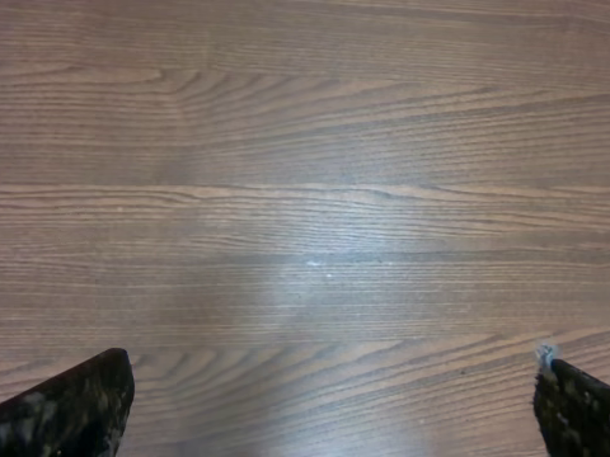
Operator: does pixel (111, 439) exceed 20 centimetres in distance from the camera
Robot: Nope
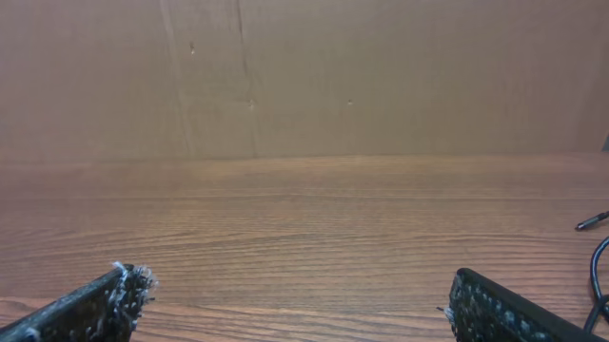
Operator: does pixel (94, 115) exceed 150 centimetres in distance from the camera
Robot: Nope
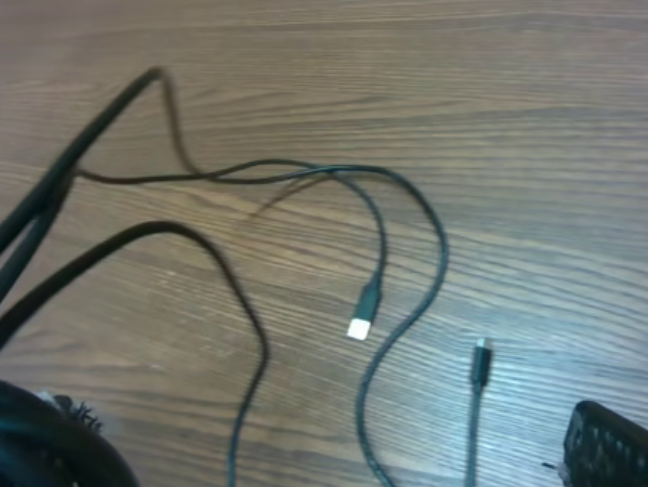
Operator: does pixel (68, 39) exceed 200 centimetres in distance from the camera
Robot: Nope
